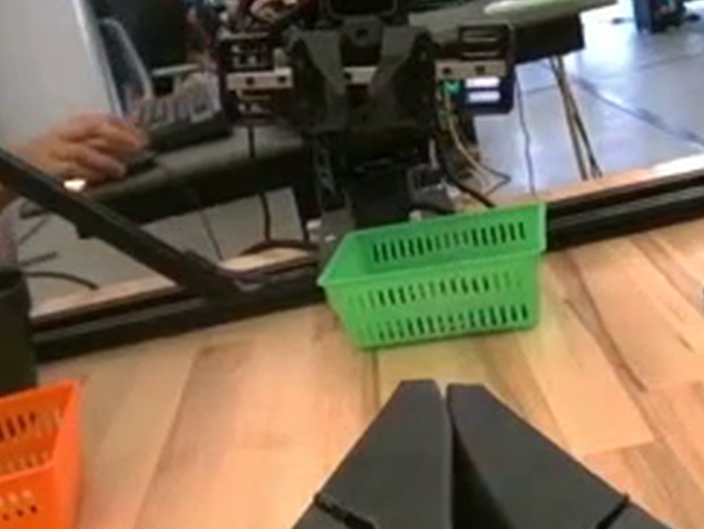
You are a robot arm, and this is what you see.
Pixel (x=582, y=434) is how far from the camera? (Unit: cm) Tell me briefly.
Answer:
49.2 cm.
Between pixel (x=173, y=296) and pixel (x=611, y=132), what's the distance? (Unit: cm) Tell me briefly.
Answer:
About 339.7 cm apart.
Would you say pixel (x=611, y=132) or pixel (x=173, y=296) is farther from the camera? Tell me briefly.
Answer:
Pixel (x=611, y=132) is deeper.
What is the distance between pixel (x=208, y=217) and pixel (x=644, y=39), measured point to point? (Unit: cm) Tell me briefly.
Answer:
It comes to 456.3 cm.
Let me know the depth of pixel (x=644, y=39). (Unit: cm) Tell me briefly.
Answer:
About 516.0 cm from the camera.
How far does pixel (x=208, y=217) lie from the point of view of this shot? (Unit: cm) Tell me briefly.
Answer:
Estimated at 111.8 cm.
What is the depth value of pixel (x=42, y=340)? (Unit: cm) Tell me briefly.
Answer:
Somewhere near 78.2 cm.
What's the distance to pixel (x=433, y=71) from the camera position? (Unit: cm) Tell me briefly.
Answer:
Approximately 58.0 cm.
